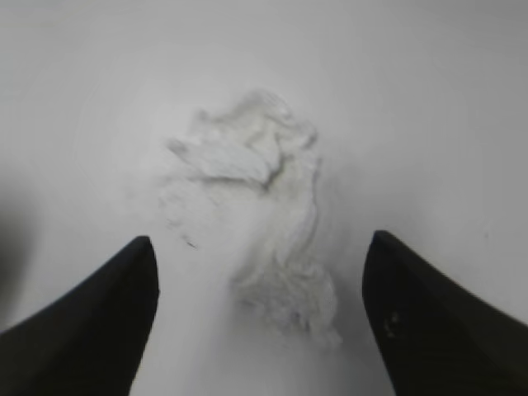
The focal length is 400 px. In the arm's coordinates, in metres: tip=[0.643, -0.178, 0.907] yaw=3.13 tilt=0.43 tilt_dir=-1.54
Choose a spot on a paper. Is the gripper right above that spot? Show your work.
Paper: at (267, 214)
Where the gripper would land: (261, 226)
Gap right in the picture: about 0.003 m
Gap up in the picture: about 0.007 m
Picture right, in the arm's axes = (cos(yaw), sin(yaw)) = (cos(3.13), sin(3.13)) = (-1.000, 0.012)
Picture up, in the arm's axes = (-sin(yaw), cos(yaw)) = (-0.012, -1.000)
Move = gap right * picture right + gap up * picture up = 0.003 * (-1.000, 0.012) + 0.007 * (-0.012, -1.000) = (-0.003, -0.007) m
New position = tip + move = (0.643, -0.178) + (-0.003, -0.007) = (0.640, -0.185) m
Distance to move = sqrt((-0.003)^2 + (-0.007)^2) = 0.008 m
Lined up (within 0.02 m)? 0.008 < 0.02, so yes
